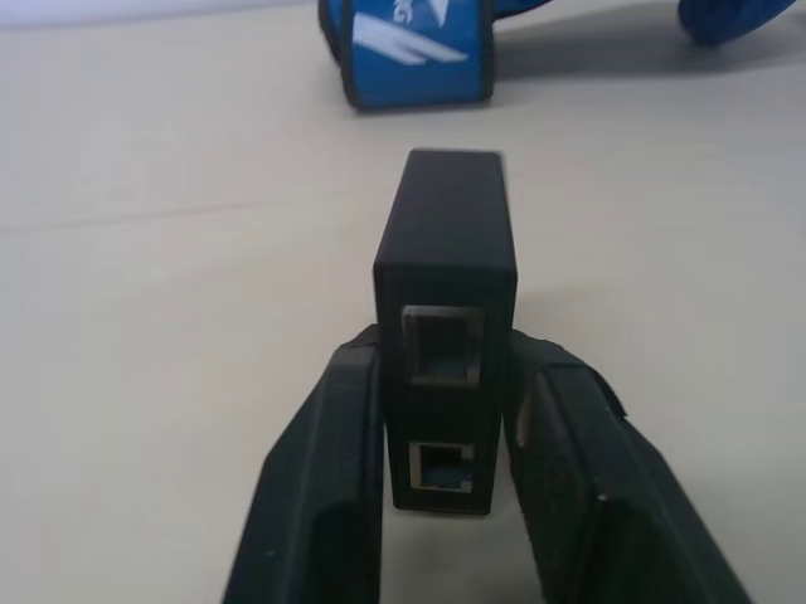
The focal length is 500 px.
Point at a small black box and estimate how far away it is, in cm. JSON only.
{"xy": [446, 271], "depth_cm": 7.0}
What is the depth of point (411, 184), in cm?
9.3
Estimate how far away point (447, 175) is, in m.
0.10
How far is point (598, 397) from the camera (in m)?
0.07
